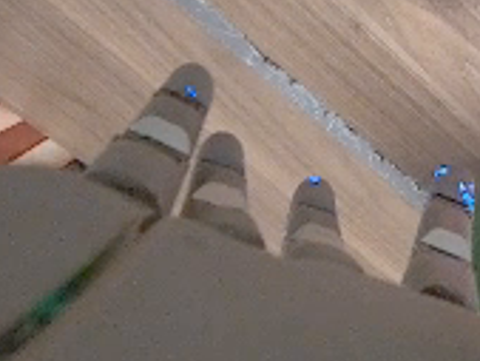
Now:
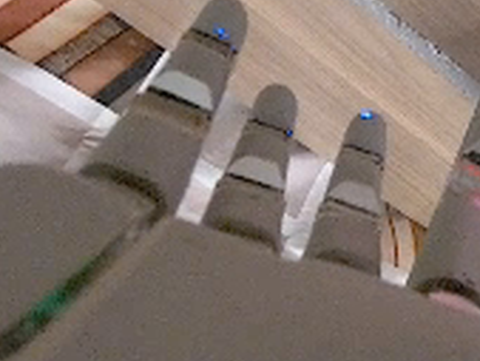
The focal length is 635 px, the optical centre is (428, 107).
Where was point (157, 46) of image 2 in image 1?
hidden
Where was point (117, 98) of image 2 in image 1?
hidden
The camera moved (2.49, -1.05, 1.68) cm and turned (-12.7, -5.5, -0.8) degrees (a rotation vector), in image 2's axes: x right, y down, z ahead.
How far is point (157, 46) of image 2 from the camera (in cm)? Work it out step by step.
Match in image 1: hidden, so can't triangulate
Depth by eye ~ 52.7 cm
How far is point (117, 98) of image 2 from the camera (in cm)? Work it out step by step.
Match in image 1: hidden, so can't triangulate
Depth by eye ~ 50.7 cm
